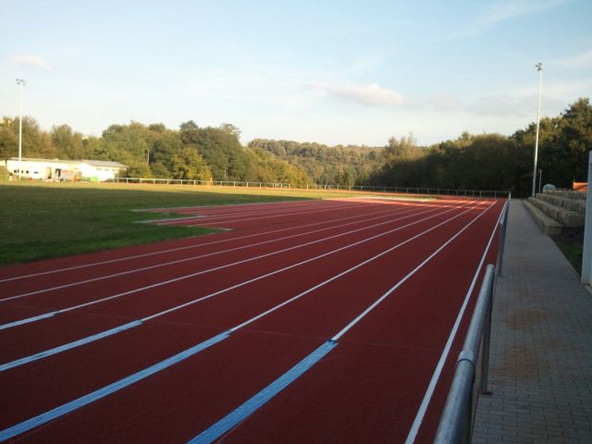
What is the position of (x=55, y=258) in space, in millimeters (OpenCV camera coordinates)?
(-5539, 840, 12453)

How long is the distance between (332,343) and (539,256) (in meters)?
10.3

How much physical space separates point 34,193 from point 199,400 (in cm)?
3784

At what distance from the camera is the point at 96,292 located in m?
9.03

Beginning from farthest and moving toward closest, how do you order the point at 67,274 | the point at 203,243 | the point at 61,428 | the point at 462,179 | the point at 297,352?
1. the point at 462,179
2. the point at 203,243
3. the point at 67,274
4. the point at 297,352
5. the point at 61,428

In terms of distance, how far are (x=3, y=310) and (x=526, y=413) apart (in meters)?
6.90

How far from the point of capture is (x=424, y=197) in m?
67.1

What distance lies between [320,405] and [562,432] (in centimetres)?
196

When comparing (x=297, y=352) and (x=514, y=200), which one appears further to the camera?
(x=514, y=200)

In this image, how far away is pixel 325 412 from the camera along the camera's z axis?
4.59 meters

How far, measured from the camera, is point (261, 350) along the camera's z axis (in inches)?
244

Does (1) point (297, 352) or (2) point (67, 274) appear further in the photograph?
(2) point (67, 274)

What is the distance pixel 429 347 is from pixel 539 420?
2.00 m

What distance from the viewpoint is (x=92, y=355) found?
5898 millimetres

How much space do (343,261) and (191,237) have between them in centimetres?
619

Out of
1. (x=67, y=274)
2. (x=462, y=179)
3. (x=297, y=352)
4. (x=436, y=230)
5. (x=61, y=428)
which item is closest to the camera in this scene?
(x=61, y=428)

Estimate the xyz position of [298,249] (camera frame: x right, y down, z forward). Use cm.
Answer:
(6, 76, 1512)

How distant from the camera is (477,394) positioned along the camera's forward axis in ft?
15.9

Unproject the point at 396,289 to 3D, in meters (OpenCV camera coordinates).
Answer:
(1.82, 1.23, 9.81)

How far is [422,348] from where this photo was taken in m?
6.46

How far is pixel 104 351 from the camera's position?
6.03 meters

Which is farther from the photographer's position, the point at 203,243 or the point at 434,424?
the point at 203,243

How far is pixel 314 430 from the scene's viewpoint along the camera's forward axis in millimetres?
4246
